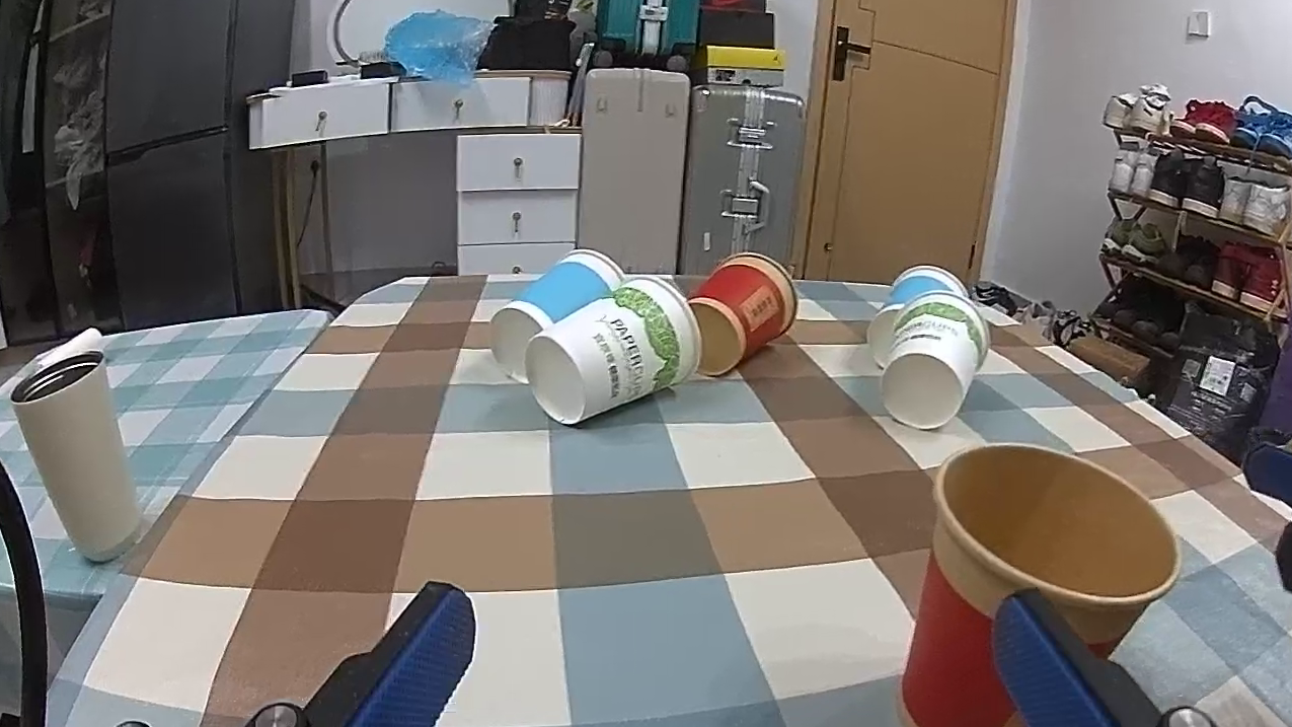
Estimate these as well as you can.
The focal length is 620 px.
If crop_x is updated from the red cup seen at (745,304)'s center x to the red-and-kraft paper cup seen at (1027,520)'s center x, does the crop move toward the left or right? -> Right.
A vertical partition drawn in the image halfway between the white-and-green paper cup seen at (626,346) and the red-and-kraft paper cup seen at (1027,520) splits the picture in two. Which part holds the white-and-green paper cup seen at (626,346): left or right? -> Left.
